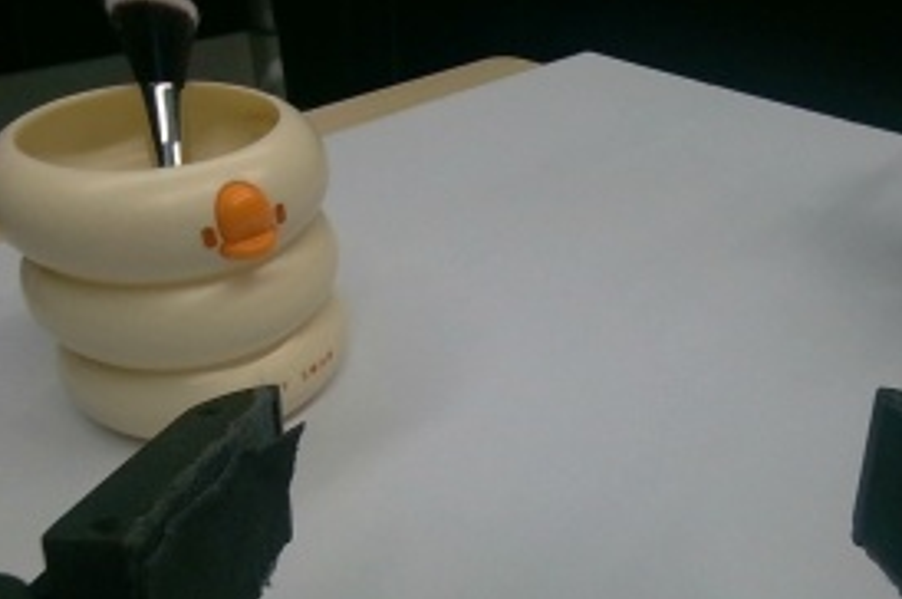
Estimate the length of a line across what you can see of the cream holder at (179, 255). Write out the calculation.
Actual span ≈ 9.5 cm
Edge pixels: (20, 282), (327, 226)
Apparent span = √((327 - 20)² + (282 - 226)²) = 312 px
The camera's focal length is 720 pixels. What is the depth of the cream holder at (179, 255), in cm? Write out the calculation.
Distance from the camera = focal length · actual span / apparent span = 720 · 9.5 / 312 = 21.9 cm
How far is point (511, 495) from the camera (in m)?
0.247
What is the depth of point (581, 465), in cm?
26.0
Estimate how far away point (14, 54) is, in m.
1.494
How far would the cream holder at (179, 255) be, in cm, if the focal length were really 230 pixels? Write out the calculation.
Distance from the camera = focal length · actual span / apparent span = 230 · 9.5 / 312 = 7.0 cm
